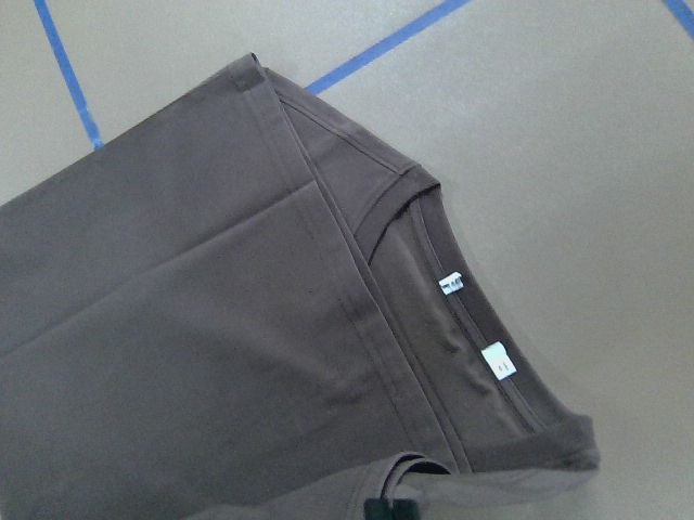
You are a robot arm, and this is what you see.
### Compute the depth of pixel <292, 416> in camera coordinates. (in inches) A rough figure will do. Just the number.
13

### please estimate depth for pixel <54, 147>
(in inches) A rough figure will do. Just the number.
16

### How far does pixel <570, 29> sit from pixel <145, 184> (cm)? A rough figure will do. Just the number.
31

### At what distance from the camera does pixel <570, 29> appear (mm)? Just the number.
327

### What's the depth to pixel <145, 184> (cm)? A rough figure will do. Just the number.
37

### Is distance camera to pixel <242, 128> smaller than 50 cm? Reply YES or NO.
YES

